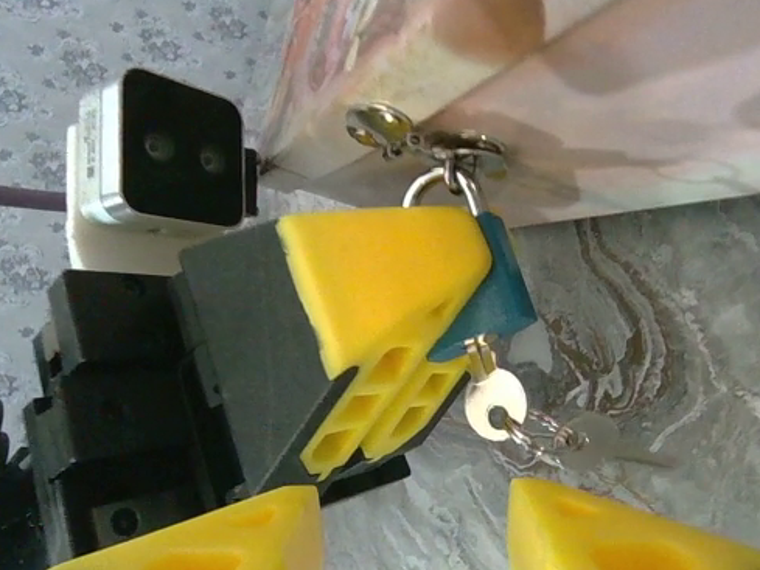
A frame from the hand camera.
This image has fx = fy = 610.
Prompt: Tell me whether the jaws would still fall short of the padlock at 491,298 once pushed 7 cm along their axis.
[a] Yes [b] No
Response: [b] No

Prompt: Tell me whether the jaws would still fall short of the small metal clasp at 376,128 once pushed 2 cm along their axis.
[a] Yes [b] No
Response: [a] Yes

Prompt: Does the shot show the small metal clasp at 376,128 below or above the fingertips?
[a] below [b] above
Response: [b] above

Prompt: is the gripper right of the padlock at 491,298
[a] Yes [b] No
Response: [b] No

